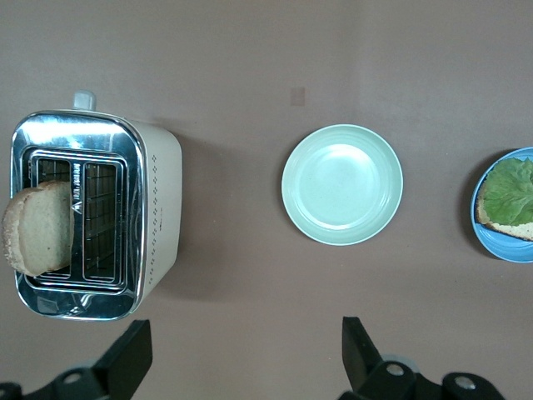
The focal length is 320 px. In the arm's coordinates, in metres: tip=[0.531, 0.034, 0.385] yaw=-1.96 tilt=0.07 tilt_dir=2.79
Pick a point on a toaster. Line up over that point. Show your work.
Toaster: pixel (119, 162)
Going straight down, the gripper lands at: (262, 203)
Gap right in the picture ≈ -0.154 m
Gap up in the picture ≈ 0.078 m
Picture right, in the arm's axes = (cos(yaw), sin(yaw)) = (cos(-1.96), sin(-1.96)) = (-0.379, -0.925)
Picture up, in the arm's axes = (-sin(yaw), cos(yaw)) = (0.925, -0.379)
Move = gap right · picture right + gap up · picture up = -0.154 · (-0.379, -0.925) + 0.078 · (0.925, -0.379) = (0.131, 0.113) m
Target = tip + move = (0.531, 0.034) + (0.131, 0.113) = (0.662, 0.147) m
Distance to move = √(0.131² + 0.113²) = 0.173 m
Already lined up (within 0.02 m)? 0.173 ≥ 0.02, so no
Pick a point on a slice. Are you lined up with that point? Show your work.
Slice: pixel (37, 221)
Going straight down, the gripper lands at: (262, 203)
Gap right in the picture ≈ -0.240 m
Gap up in the picture ≈ 0.018 m (measured parallel to the ground, though from here the point appears below the landing spot)
Picture right, in the arm's axes = (cos(yaw), sin(yaw)) = (cos(-1.96), sin(-1.96)) = (-0.379, -0.925)
Picture up, in the arm's axes = (-sin(yaw), cos(yaw)) = (0.925, -0.379)
Move = gap right · picture right + gap up · picture up = -0.240 · (-0.379, -0.925) + 0.018 · (0.925, -0.379) = (0.108, 0.215) m
Target = tip + move = (0.531, 0.034) + (0.108, 0.215) = (0.639, 0.249) m
Distance to move = √(0.108² + 0.215²) = 0.241 m
Lined up (within 0.02 m)? 0.241 ≥ 0.02, so no
